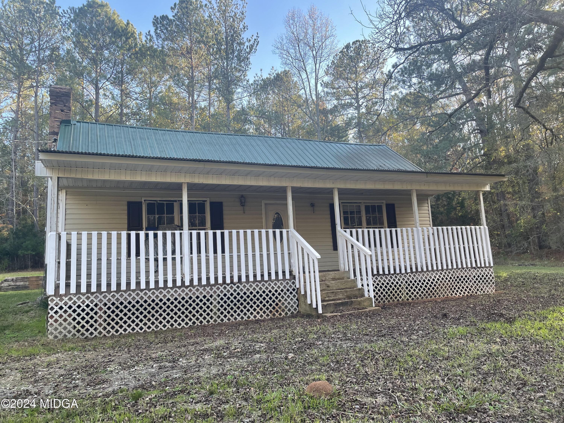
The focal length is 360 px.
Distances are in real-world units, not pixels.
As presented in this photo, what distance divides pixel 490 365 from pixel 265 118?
2515cm

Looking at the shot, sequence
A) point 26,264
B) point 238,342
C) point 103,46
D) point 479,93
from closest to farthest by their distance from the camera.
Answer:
point 238,342
point 479,93
point 26,264
point 103,46

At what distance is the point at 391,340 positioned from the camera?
15.6ft

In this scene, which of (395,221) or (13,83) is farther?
(13,83)

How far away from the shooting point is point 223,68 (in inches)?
938

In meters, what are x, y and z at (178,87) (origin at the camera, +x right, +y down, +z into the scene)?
(-6.73, -8.09, 23.61)

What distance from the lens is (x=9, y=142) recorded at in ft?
80.0

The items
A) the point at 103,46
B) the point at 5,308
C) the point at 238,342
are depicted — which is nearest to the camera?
the point at 238,342

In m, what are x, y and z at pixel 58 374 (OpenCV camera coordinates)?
(-2.42, 1.77, 3.92)

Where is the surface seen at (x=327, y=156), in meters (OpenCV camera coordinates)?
(1.23, -1.50, 9.88)

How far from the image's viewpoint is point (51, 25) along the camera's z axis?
22047 millimetres

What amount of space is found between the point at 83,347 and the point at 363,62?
22.5 m

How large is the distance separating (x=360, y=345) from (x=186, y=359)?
6.99 feet

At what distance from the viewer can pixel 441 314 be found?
21.0 feet

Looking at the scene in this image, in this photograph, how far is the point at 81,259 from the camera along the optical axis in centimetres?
594

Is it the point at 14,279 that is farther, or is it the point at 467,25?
the point at 14,279

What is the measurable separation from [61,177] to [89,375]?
193 inches

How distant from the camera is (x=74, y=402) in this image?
3.07 metres

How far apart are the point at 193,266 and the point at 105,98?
71.6 feet

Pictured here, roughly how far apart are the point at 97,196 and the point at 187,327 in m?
3.94

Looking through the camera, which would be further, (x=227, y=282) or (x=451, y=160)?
(x=451, y=160)

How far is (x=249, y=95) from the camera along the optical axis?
2588 cm

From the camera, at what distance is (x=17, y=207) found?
79.1 feet
